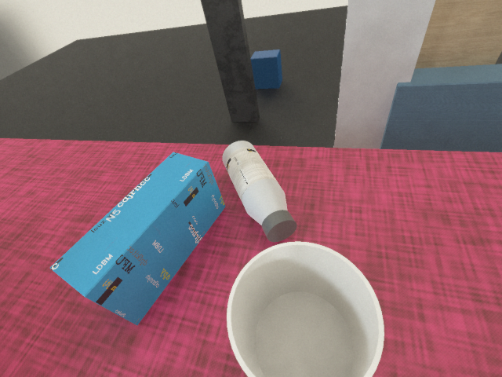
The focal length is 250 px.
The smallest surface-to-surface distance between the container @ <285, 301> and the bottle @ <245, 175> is 1.7 inches.
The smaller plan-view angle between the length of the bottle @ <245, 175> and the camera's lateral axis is 69 degrees.
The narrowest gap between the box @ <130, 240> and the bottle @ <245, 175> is 0.7 inches.
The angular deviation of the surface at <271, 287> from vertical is 1 degree.
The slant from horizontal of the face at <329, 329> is 0 degrees.
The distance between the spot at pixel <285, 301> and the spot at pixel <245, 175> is 4.9 inches.
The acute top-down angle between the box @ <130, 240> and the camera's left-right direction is 60 degrees.
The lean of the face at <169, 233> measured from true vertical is 0 degrees.
